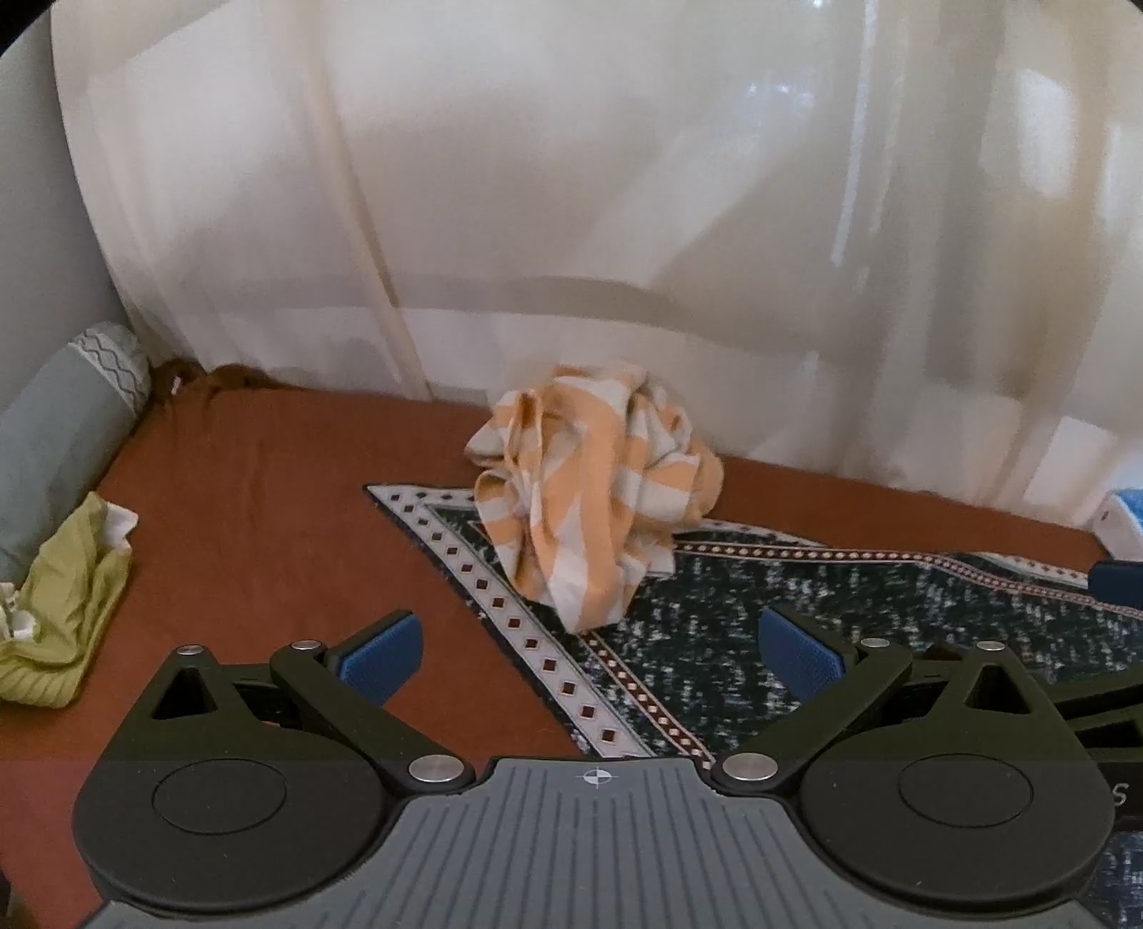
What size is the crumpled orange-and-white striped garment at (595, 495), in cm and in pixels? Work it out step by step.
Physical span ~ 19.5 cm
Opposite edges: (502, 397), (670, 573)
Span in the image = sqrt((670 - 502)**2 + (573 - 397)**2) = 243 px
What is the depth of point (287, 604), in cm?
35.6
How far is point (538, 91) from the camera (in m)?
0.315
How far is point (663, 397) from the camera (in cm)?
47.6
